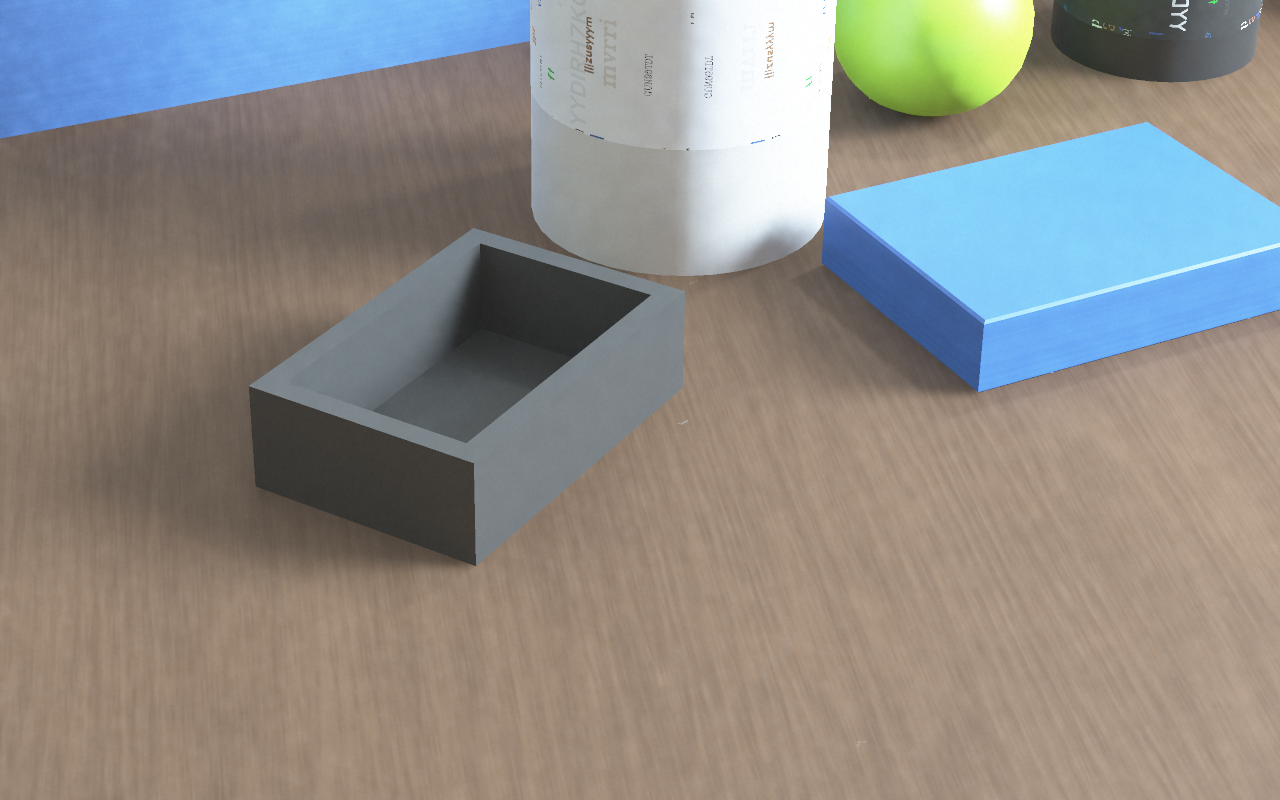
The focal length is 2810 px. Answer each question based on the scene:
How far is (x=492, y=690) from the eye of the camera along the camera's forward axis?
0.637 metres

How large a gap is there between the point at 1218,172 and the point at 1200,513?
0.495ft

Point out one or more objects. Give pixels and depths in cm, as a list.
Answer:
- box (1058, 253): 77.3 cm

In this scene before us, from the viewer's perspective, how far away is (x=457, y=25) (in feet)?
3.053

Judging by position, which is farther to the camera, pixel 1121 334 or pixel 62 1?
pixel 62 1

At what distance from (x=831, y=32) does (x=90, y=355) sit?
227 millimetres

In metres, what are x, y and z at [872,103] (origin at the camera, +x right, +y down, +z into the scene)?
(0.075, -0.096, 0.907)

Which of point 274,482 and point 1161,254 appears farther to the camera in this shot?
point 1161,254

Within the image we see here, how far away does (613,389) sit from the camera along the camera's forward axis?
0.717 meters

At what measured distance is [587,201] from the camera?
80.4 centimetres

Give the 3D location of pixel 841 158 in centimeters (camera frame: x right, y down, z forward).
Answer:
(6.3, -7.5, 87.3)

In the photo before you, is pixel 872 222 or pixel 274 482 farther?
pixel 872 222

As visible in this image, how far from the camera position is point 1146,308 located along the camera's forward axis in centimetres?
76.6

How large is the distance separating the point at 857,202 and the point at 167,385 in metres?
0.201

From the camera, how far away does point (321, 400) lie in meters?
0.687

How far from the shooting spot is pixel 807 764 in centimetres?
61.5

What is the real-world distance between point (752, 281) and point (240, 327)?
14.6 centimetres

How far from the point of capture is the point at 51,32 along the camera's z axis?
86.7 centimetres
